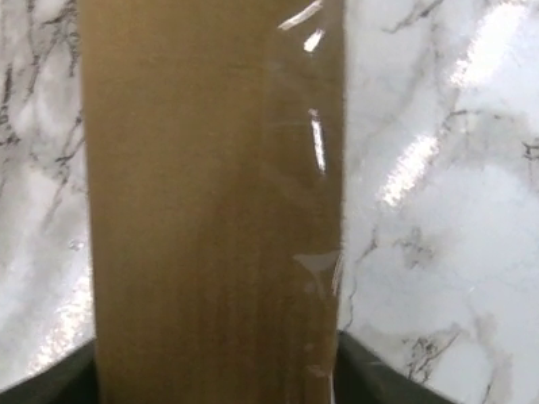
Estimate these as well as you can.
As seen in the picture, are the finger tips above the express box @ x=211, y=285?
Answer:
no
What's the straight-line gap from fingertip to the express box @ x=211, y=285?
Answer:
4.7 centimetres
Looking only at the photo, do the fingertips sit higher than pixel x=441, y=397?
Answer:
yes
